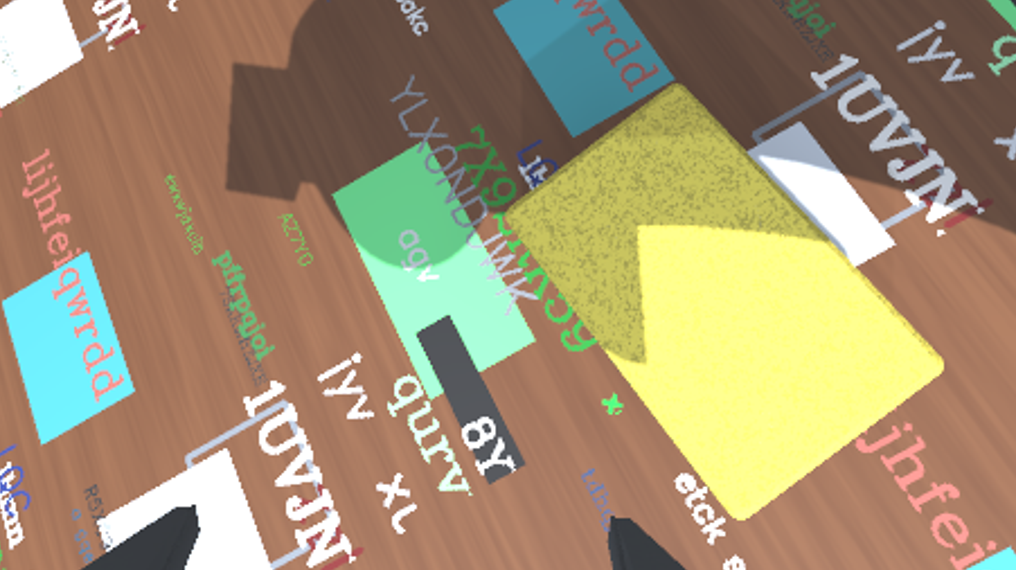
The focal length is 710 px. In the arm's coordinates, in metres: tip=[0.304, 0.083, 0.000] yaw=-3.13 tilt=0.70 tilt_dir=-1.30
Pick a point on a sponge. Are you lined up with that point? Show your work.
Sponge: at (719, 300)
Spot straight below the gripper: (497, 461)
Gap right in the picture ~ 0.060 m
Gap up in the picture ~ 0.043 m
Picture right, in the arm's axes = (cos(yaw), sin(yaw)) = (cos(-3.13), sin(-3.13)) = (-1.000, -0.012)
Picture up, in the arm's axes = (-sin(yaw), cos(yaw)) = (0.012, -1.000)
Move = gap right * picture right + gap up * picture up = 0.060 * (-1.000, -0.012) + 0.043 * (0.012, -1.000) = (-0.059, -0.044) m
Goal = tip + move = (0.304, 0.083) + (-0.059, -0.044) = (0.245, 0.039) m
Length of the move = sqrt((-0.059)**2 + (-0.044)**2) = 0.074 m
Lined up (within 0.02 m)? 0.074 >= 0.02, so no
